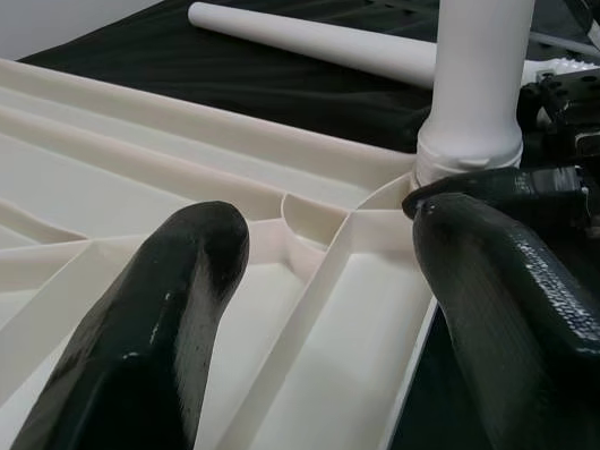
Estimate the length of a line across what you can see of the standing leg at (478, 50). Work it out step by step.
Real size ~ 3.7 cm
Endpoints: (437, 45), (524, 56)
Size in the image = sqrt((524 - 437)**2 + (56 - 45)**2) = 88 px
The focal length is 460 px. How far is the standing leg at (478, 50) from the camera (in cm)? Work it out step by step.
Depth = focal length * real size / size in the image = 460 * 3.7 / 88 = 19.3 cm
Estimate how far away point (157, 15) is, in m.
0.546
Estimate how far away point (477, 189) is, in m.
0.212
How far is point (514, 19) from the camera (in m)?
0.187
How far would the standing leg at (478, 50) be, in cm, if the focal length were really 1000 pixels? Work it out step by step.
Depth = focal length * real size / size in the image = 1000 * 3.7 / 88 = 42.0 cm
